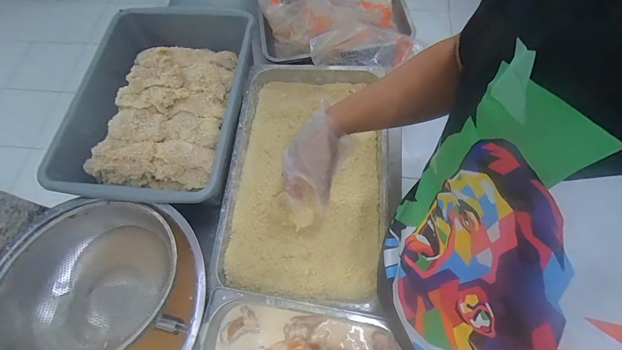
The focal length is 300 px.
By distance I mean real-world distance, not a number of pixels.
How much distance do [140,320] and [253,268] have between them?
0.661 feet

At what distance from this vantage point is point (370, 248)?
1.853ft

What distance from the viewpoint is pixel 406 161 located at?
2.151 ft

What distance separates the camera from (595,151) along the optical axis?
0.519ft

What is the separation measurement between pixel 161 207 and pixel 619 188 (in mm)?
560

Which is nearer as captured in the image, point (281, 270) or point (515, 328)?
point (515, 328)

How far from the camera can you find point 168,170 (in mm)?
569

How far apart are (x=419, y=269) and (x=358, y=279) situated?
24.1 cm

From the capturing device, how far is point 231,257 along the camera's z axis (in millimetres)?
565

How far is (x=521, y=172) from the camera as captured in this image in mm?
194

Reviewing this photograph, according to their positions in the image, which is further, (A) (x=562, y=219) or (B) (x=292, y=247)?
(B) (x=292, y=247)

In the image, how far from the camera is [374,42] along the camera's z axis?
29.10 inches

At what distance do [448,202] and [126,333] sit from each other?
0.532m

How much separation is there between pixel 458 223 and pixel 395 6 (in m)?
0.714

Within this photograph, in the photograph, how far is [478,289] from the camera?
239 millimetres

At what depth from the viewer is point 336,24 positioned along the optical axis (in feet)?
2.395

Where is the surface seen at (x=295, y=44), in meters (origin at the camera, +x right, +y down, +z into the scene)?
(-0.039, -0.334, 0.767)

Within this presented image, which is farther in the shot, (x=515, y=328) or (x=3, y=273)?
(x=3, y=273)

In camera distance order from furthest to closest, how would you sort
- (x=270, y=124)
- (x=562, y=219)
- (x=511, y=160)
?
(x=270, y=124)
(x=511, y=160)
(x=562, y=219)

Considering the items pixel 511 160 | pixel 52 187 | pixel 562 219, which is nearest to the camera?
pixel 562 219

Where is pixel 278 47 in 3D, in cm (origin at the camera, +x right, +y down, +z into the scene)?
(-8.5, -33.5, 78.6)

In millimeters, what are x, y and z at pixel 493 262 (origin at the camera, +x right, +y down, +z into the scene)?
(137, 66, 225)

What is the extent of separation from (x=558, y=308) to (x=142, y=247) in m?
0.616
